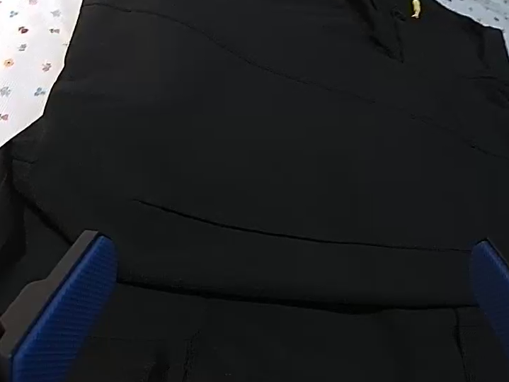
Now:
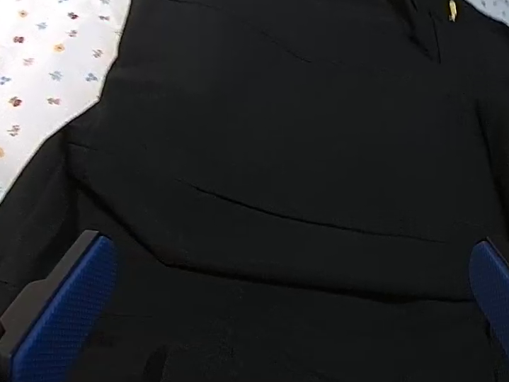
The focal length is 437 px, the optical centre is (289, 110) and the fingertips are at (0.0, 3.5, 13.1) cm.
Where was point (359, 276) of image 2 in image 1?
[319, 287]
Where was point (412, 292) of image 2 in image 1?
[376, 302]
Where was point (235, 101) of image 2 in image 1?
[182, 111]
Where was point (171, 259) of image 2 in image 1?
[124, 275]
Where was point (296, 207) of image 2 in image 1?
[249, 218]
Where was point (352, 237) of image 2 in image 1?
[309, 248]
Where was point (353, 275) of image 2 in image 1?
[312, 286]
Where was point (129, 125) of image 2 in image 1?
[76, 138]
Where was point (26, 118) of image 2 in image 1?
out of view
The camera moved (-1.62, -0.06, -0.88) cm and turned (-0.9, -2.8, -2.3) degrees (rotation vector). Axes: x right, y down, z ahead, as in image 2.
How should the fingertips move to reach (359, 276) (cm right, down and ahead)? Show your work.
Same point in image 1: (319, 287)
Lens distortion: too large to triangulate
Depth: about 20.3 cm
Right of the camera: about 3.5 cm
Down from the camera: about 8.2 cm
From the fingertips = (right, down, depth) - fingertips = (3.5, 8.2, 20.3) - (0.0, 3.5, 13.1) = (3.5, 4.7, 7.2) cm
Between the fingers? no
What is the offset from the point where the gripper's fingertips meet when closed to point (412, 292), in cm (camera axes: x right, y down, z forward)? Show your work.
Same point in image 1: (376, 302)
Lens distortion: too large to triangulate
Depth: about 20.6 cm
Right of the camera: about 6.4 cm
Down from the camera: about 9.4 cm
From the fingertips = (right, down, depth) - fingertips = (6.4, 9.4, 20.6) - (0.0, 3.5, 13.1) = (6.4, 5.9, 7.5) cm
Between the fingers? no
